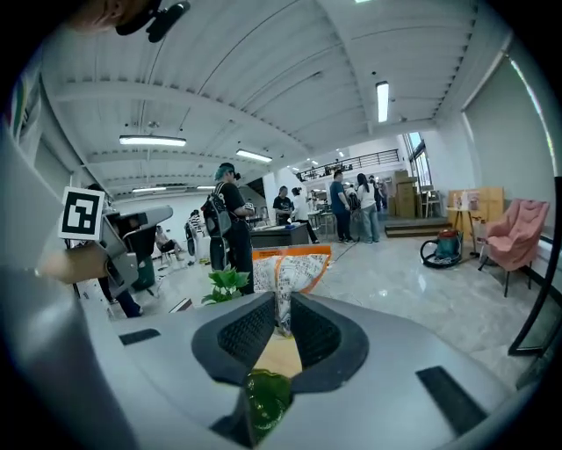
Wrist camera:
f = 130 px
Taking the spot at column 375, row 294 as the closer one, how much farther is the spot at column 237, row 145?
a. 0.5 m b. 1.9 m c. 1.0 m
b
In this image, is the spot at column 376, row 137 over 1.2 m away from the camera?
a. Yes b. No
a
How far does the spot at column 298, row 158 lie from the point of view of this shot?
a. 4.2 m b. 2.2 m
a
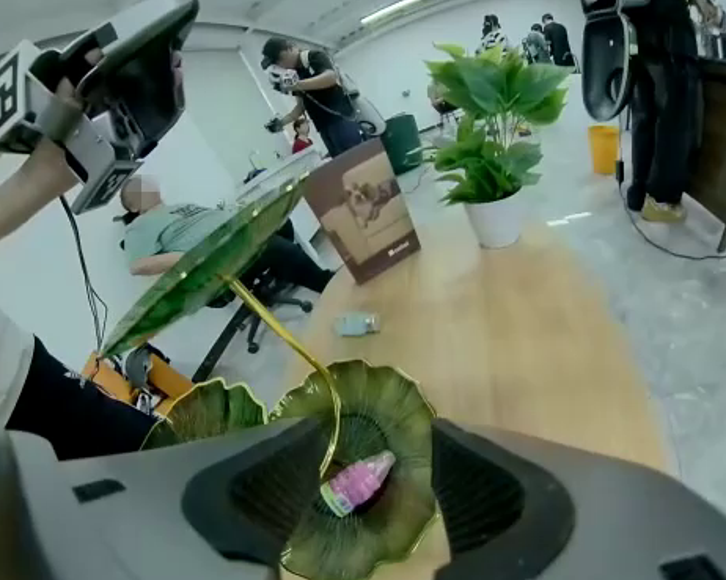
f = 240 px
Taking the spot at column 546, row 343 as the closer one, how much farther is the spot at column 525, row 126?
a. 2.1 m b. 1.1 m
a
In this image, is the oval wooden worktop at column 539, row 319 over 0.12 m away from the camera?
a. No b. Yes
b
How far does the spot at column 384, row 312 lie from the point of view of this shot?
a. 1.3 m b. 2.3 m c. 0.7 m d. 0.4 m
d
